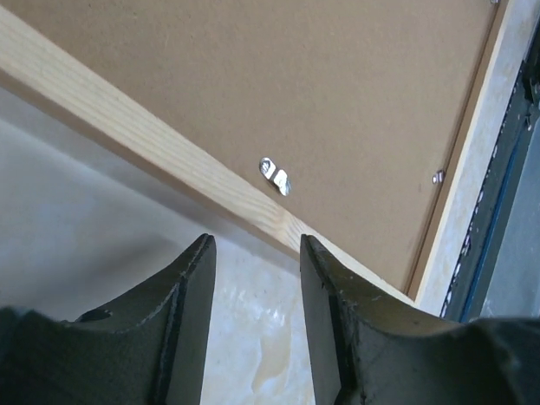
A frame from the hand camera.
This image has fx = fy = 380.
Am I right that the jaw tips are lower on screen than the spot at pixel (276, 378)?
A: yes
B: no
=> B
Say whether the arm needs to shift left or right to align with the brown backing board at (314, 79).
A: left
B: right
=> B
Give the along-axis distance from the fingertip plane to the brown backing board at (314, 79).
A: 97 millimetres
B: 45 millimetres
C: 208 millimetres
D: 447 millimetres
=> A
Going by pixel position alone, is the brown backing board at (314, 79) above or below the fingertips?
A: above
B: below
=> A
